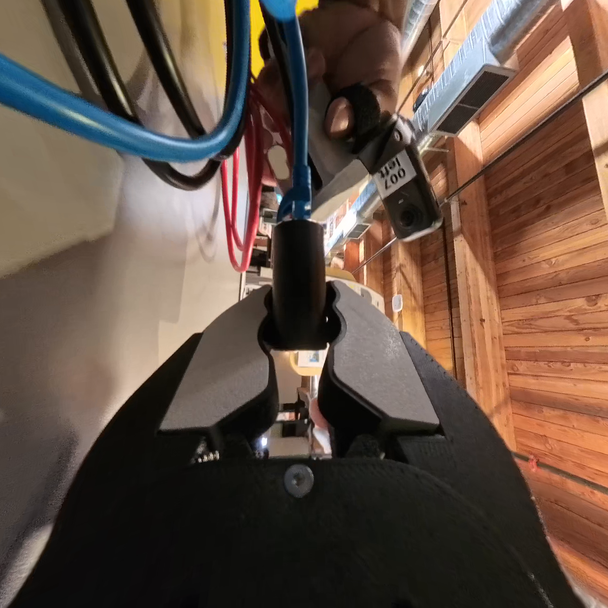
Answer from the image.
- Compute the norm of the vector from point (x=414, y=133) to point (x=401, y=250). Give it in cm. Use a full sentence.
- The distance from point (x=414, y=133) to point (x=401, y=250) is 167.6cm.
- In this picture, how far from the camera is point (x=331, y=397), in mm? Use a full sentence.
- The distance between the lens and point (x=331, y=397) is 73mm.
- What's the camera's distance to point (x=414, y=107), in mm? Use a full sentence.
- Seen from the camera, point (x=414, y=107) lies at a depth of 3196mm.
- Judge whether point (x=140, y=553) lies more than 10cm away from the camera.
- no
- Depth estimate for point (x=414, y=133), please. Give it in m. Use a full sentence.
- The camera is separated from point (x=414, y=133) by 2.775m.
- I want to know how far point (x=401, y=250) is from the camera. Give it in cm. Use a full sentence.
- The camera is separated from point (x=401, y=250) by 407.5cm.
